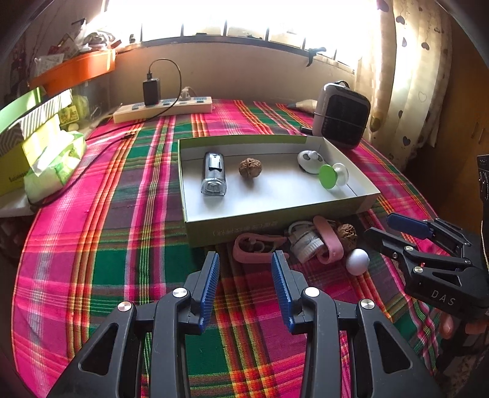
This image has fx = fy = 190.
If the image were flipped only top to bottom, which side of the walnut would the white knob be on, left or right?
Right.
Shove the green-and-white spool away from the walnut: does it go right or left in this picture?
Right.
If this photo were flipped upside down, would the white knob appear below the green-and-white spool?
No.
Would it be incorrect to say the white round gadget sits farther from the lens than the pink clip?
No.
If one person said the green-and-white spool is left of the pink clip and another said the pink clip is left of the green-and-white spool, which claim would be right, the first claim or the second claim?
The second claim.
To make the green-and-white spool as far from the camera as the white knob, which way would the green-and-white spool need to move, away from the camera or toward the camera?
Toward the camera.
